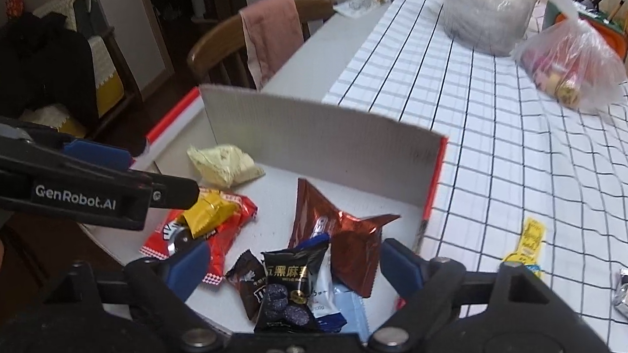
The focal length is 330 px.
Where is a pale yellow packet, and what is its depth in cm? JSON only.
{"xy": [224, 166], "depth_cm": 34.7}
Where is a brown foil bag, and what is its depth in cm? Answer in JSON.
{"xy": [355, 239], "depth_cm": 26.6}
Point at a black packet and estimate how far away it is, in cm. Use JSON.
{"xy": [248, 277], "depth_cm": 27.0}
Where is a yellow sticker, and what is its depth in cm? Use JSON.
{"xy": [528, 249], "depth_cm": 27.2}
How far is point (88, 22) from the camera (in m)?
1.435
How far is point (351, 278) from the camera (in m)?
0.275
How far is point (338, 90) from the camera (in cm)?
50.2
